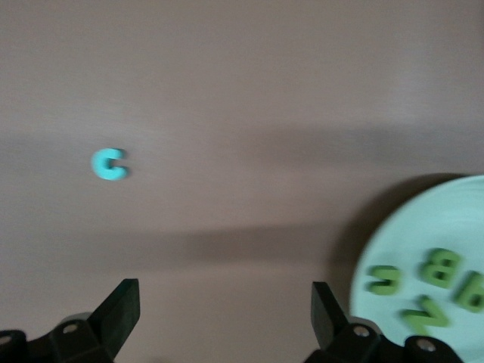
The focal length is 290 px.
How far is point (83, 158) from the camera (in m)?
0.237
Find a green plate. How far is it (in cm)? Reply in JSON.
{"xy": [417, 285], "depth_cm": 24.9}
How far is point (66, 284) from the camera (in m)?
0.252
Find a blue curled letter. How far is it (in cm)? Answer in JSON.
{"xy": [101, 162], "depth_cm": 23.0}
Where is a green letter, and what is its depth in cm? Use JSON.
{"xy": [437, 272], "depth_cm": 24.5}
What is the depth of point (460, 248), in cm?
24.4
